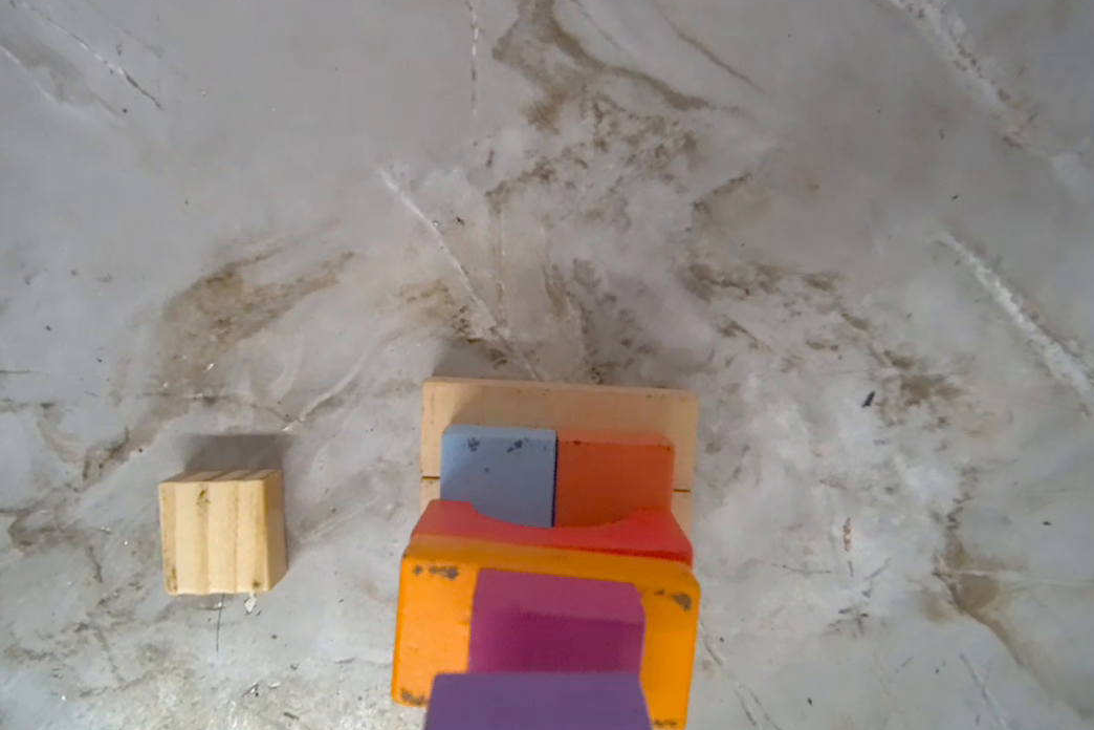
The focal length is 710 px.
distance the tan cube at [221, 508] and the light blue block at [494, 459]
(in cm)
7.8

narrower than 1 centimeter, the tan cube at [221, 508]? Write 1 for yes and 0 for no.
0

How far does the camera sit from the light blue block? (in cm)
17.7

